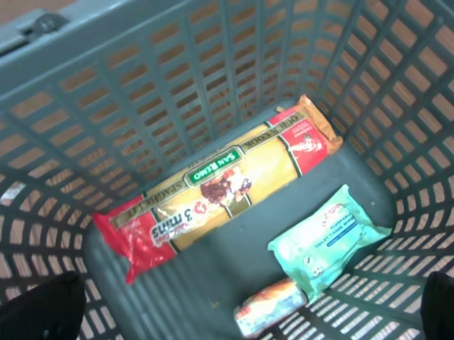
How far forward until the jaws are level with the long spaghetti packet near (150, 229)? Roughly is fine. 23 cm
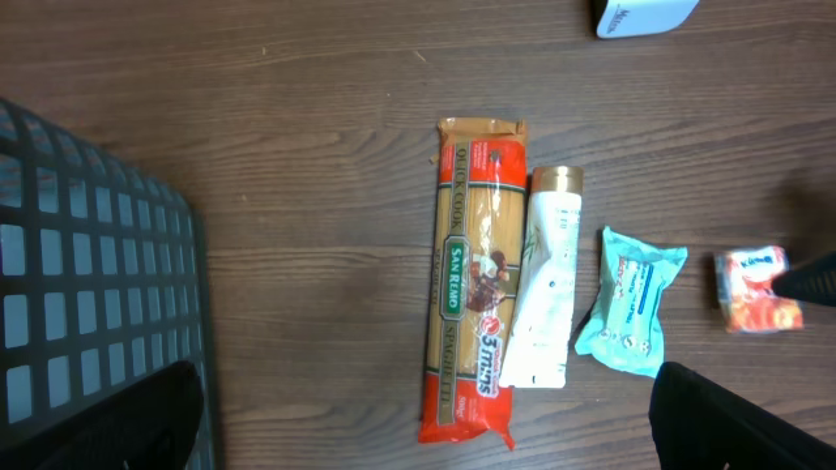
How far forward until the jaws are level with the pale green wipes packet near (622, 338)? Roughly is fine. 24 cm
